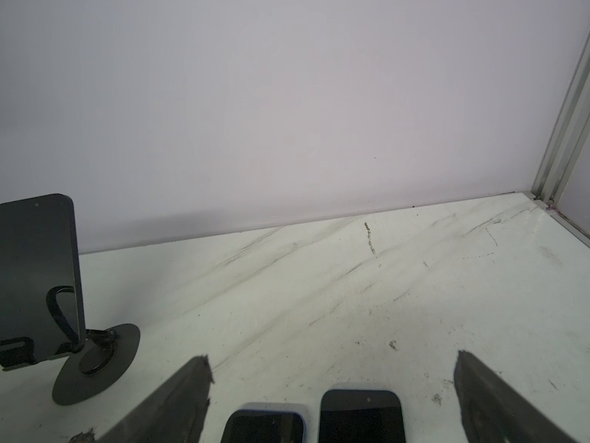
**Question:** How far should you strafe to line up with the phone at pixel (35,258)?
A) right 0.279 m
B) left 0.279 m
**Answer:** B

**Question:** What's the along-axis gap between the gripper tips and the phone at pixel (35,258)?
A) 0.289 m
B) 0.145 m
**Answer:** B

